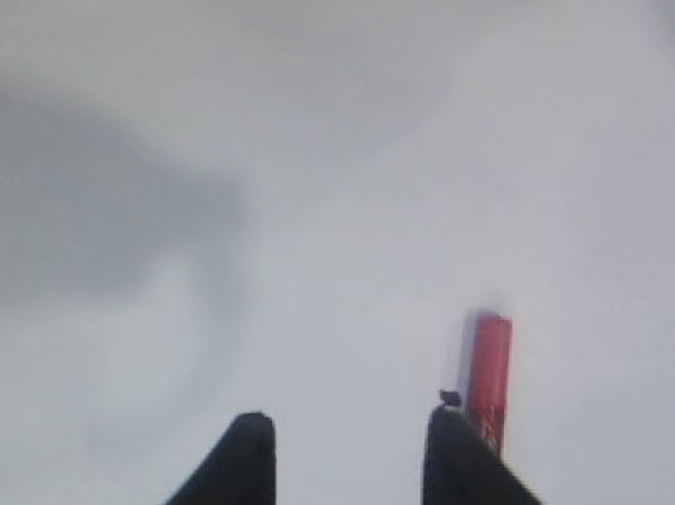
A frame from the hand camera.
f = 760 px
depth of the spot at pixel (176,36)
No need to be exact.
Roughly 255 millimetres

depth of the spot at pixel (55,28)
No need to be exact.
Roughly 251 millimetres

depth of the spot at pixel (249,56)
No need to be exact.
Roughly 257 millimetres

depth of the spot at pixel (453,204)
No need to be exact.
Roughly 265 millimetres

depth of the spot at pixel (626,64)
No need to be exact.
Roughly 267 millimetres

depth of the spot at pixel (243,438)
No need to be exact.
Roughly 106 millimetres

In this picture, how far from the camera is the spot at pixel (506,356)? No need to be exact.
Roughly 267 millimetres

